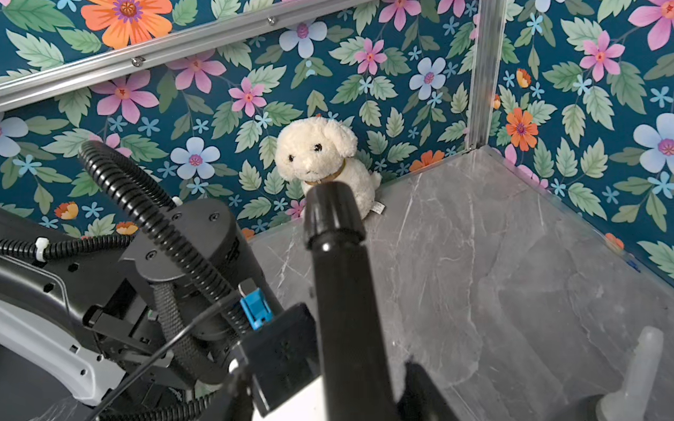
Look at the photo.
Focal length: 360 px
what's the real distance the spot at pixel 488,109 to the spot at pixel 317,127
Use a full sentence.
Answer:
Measured point to point, the spot at pixel 488,109 and the spot at pixel 317,127 are 17 inches apart.
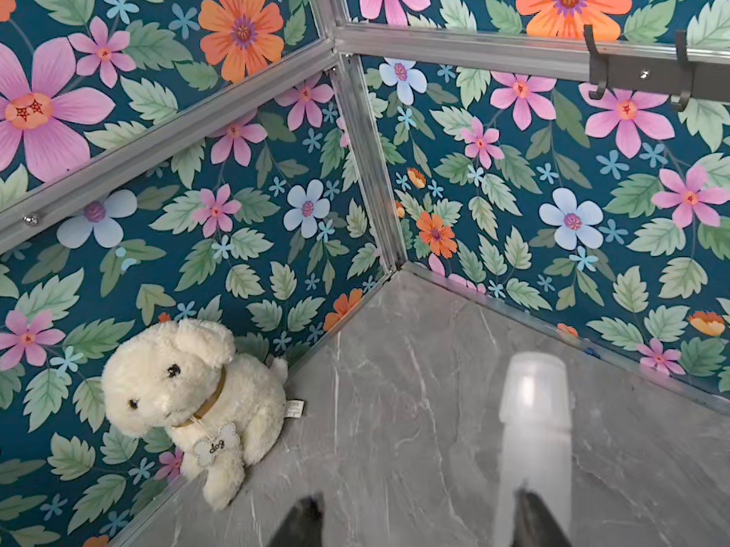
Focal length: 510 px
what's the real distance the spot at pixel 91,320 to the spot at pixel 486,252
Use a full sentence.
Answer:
Measured point to point, the spot at pixel 91,320 and the spot at pixel 486,252 are 21 inches apart.
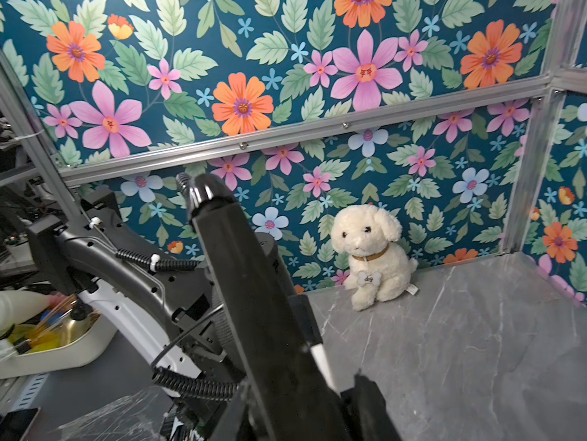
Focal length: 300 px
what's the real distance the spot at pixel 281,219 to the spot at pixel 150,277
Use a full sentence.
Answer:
Measured point to point, the spot at pixel 281,219 and the spot at pixel 150,277 are 16 inches apart.
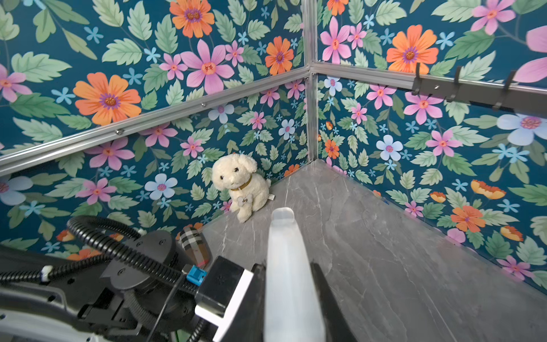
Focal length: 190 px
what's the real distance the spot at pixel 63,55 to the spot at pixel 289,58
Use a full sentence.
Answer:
Measured point to point, the spot at pixel 63,55 and the spot at pixel 289,58 are 23 inches apart.
